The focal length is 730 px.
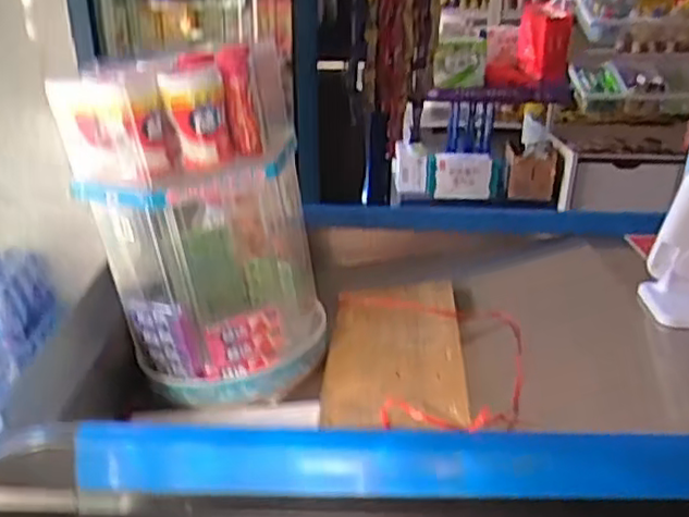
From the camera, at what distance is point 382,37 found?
2.080m

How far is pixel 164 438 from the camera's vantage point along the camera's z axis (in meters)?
0.532

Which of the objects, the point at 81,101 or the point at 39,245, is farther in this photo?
the point at 39,245

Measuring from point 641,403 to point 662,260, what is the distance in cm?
16.4

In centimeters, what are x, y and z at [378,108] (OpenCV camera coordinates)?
(10.1, -44.6, 223.1)

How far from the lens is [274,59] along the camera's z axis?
1733mm

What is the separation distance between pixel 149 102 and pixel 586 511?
0.477m

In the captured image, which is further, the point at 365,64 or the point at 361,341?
the point at 365,64

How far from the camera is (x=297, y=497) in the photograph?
1.729 feet

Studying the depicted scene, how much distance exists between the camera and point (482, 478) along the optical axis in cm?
53.1

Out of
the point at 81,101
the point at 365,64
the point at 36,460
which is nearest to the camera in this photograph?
the point at 36,460

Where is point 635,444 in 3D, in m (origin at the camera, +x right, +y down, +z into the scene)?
(0.218, 0.139, 0.536)

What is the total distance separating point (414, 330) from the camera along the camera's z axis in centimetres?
79.1

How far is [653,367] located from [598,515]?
0.849 ft

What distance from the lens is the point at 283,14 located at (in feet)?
6.652

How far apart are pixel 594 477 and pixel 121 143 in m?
0.471

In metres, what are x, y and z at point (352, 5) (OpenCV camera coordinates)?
(0.021, -0.686, 2.061)

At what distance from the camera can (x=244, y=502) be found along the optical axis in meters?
0.527

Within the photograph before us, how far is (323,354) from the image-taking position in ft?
2.505

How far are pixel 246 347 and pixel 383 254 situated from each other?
34.0 centimetres

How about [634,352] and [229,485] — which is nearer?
[229,485]

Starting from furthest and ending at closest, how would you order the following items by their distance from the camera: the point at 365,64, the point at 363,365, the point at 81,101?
the point at 365,64 → the point at 363,365 → the point at 81,101

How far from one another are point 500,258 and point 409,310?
0.771 feet
